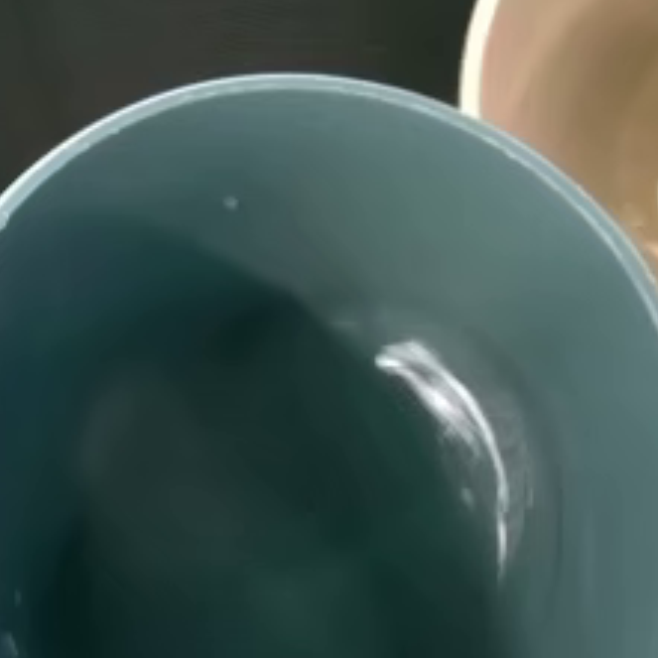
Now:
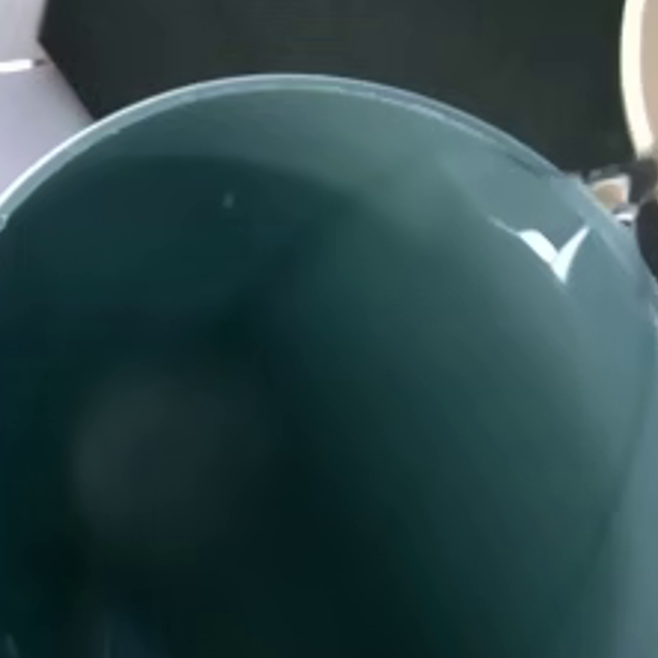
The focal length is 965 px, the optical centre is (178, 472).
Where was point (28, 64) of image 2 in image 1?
out of view
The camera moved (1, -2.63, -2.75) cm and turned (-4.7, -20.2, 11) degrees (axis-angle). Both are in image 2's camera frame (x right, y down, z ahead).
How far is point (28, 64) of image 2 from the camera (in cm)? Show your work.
Same point in image 1: out of view, so can't triangulate
Depth by eye ≈ 45.9 cm
